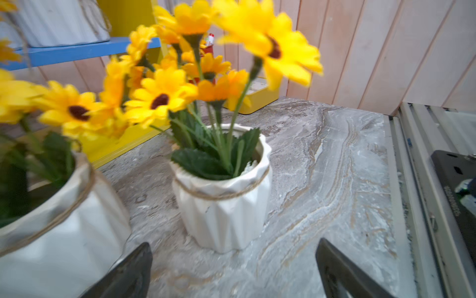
I need to know which of the blue board at column 43, row 56 and the sunflower pot at column 223, row 208 is closer to the gripper fingertips. -> sunflower pot
How far are the pincers' tips from the twine at column 205, row 197, in cm? Leave out the unit. -> 3.8
